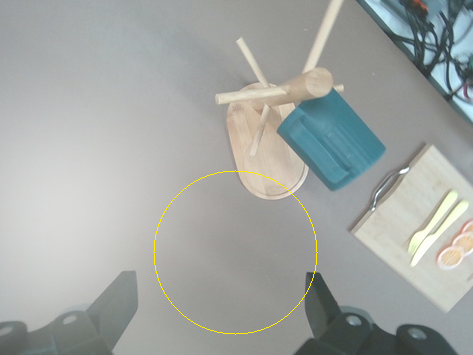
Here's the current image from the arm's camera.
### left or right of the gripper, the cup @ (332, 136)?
right

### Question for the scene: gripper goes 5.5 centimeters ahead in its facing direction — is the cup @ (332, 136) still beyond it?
yes

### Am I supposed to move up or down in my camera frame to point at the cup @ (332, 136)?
up

